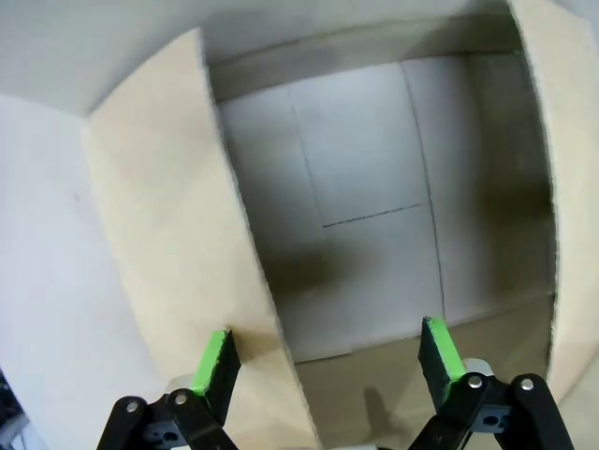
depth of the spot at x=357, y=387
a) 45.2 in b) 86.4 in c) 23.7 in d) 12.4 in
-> d
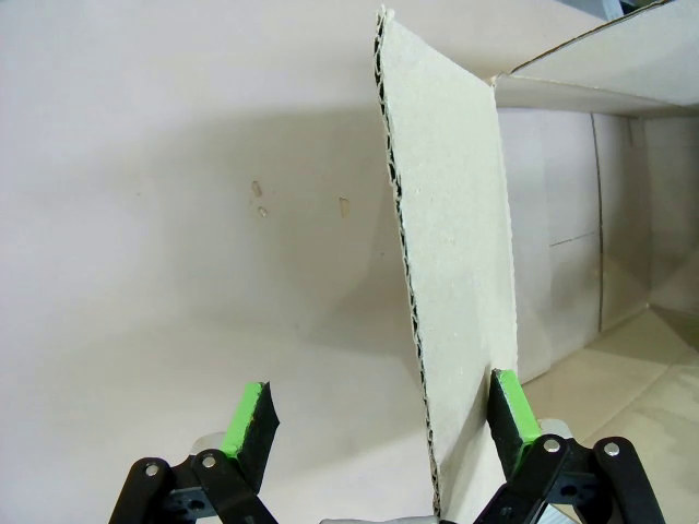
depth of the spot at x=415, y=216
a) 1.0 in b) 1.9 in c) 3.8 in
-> c
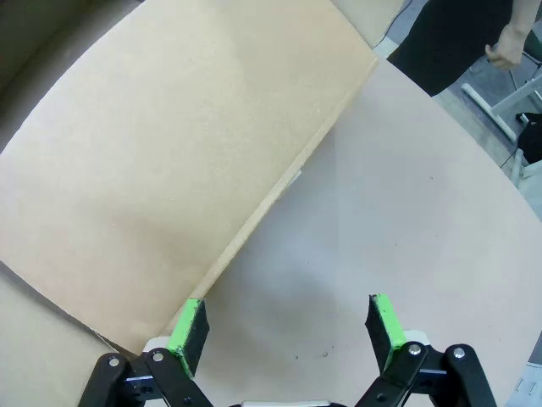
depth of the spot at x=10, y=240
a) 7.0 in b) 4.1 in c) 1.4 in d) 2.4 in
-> b
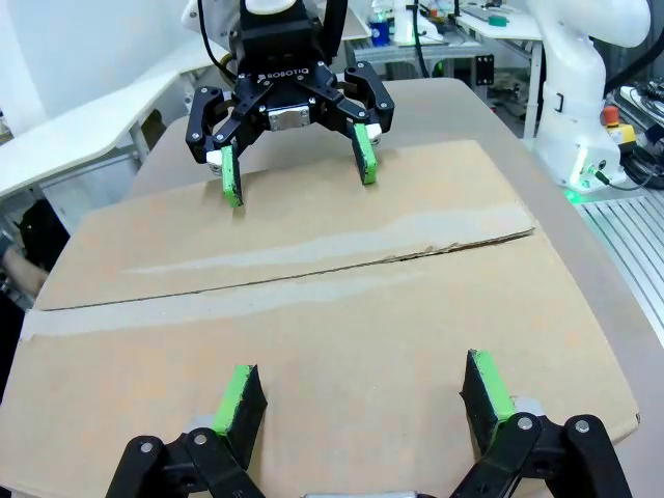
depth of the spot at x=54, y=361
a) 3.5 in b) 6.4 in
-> b
